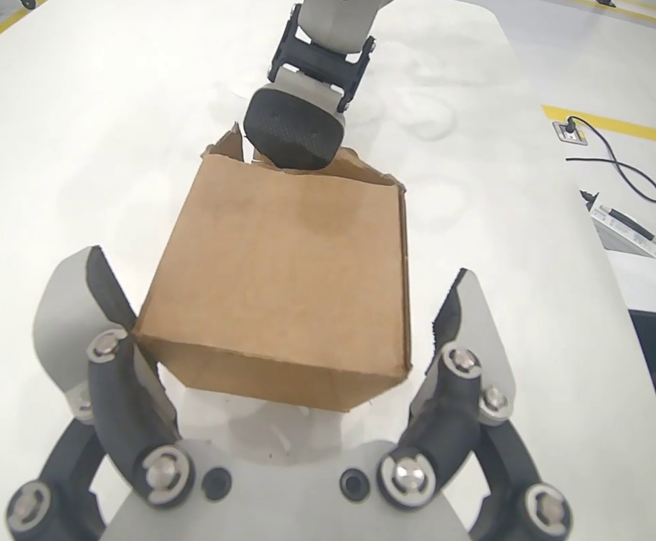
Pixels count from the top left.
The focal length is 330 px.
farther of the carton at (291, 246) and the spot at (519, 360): the spot at (519, 360)
